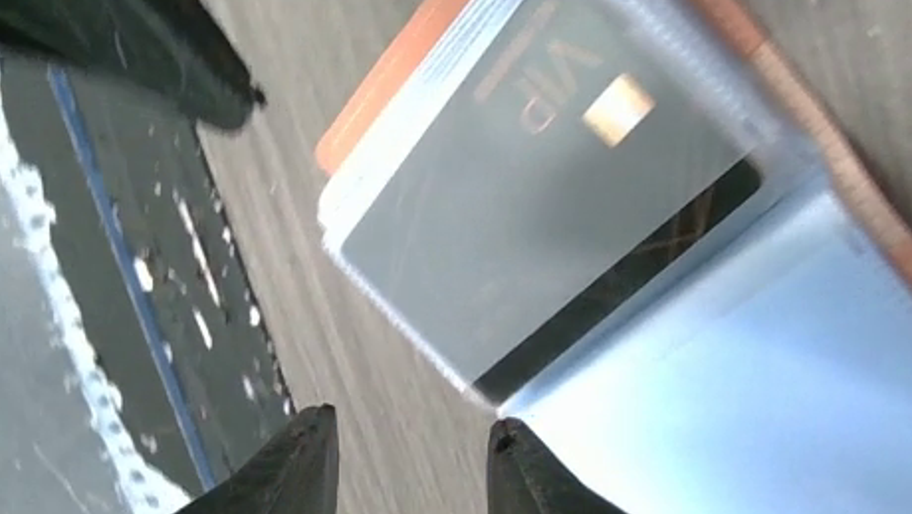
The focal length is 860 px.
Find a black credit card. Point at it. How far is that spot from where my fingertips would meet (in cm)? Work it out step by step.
Where the fingertips would meet: at (408, 434), depth ≈ 14.9 cm
Black credit card: at (573, 171), depth ≈ 16.6 cm
Ahead = object depth - fingertip depth = 16.6 - 14.9 = 1.7 cm
Right of the fingertips ≈ 3.2 cm
Down from the fingertips ≈ -4.9 cm
Distance = √(ahead² + right² + down²) = √(1.7² + 3.2² + (-4.9)²) = 6.1 cm
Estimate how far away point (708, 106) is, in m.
0.148
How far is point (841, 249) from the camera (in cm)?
14.7
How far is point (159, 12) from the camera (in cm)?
13.2
